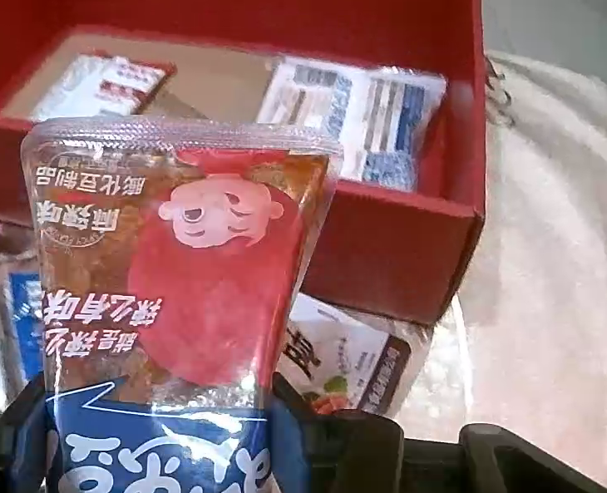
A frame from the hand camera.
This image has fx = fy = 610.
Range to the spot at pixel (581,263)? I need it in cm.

The spot at pixel (581,263) sits about 29.0cm away.

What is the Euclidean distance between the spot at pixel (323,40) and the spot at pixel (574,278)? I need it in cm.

Approximately 20.6cm.

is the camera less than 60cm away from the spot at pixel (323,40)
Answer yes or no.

yes

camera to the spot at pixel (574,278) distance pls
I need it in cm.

28.5cm from the camera.

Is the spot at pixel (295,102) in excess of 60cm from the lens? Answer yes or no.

no

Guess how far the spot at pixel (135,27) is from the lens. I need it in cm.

Close to 39.2cm.

